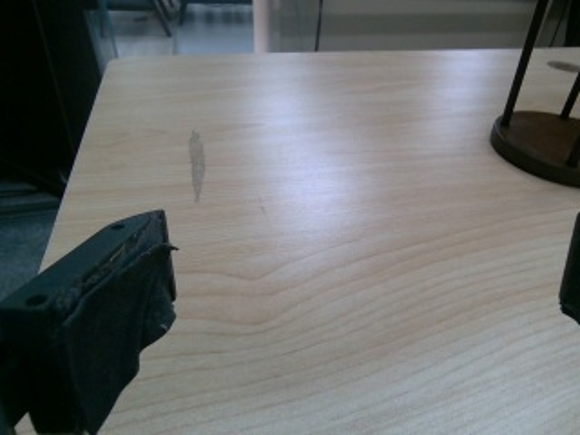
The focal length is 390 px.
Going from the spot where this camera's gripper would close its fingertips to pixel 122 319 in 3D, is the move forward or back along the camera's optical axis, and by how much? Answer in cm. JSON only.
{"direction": "back", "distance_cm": 4.0}

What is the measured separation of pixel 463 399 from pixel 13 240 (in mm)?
1427

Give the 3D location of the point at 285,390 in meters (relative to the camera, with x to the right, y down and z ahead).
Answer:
(-0.001, 0.061, 0.139)

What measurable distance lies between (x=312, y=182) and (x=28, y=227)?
4.409 ft

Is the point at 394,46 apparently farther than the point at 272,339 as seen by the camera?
Yes

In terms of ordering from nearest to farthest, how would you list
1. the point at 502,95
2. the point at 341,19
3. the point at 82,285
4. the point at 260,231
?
the point at 82,285 → the point at 260,231 → the point at 502,95 → the point at 341,19

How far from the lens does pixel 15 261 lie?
3.882 ft

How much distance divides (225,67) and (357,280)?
12.50 inches

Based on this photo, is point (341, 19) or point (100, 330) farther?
point (341, 19)

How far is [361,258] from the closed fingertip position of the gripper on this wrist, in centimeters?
8.3

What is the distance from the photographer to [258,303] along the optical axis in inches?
6.70

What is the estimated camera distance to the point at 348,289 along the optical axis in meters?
0.18

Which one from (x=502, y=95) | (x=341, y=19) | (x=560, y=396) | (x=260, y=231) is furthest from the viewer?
(x=341, y=19)

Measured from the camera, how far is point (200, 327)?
16.1 centimetres

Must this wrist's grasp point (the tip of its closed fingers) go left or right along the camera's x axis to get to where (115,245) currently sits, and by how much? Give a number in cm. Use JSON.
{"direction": "left", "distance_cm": 5.1}

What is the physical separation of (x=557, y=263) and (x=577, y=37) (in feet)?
5.33

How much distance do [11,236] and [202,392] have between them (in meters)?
1.39

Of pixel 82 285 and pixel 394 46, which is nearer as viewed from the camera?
pixel 82 285

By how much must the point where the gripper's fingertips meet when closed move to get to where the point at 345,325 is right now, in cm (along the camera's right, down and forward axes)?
(0.3, 3.7, 4.9)

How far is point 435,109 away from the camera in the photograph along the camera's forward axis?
348 mm

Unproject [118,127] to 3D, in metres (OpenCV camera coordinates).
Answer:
(-0.124, -0.066, 0.299)

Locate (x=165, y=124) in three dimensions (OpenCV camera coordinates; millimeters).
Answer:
(-93, -71, 307)

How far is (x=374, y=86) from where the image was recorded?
0.39 meters

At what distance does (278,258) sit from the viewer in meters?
0.19

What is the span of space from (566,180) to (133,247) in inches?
10.89

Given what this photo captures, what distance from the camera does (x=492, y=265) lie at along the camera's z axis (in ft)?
0.62

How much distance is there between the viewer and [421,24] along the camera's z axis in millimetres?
1544
